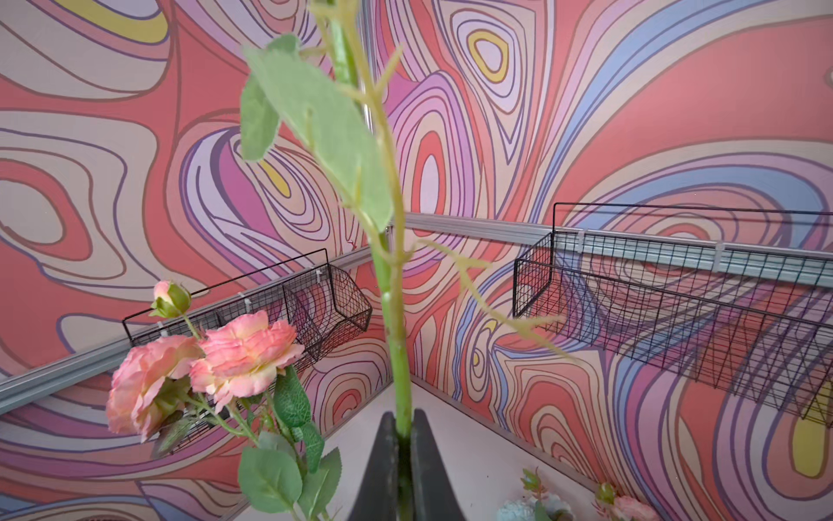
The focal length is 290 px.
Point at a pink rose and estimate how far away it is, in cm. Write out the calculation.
Pixel: (250, 350)
Edge pixels: (227, 324), (260, 392)
Apparent size = √((260 - 227)² + (392 - 324)²) = 76 px
True size ≈ 5.2 cm
Depth = focal length × true size / apparent size = 290 × 5.2 / 76 = 19.8 cm
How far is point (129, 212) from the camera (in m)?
0.445
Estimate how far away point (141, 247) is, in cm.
46.1
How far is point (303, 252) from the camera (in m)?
0.654
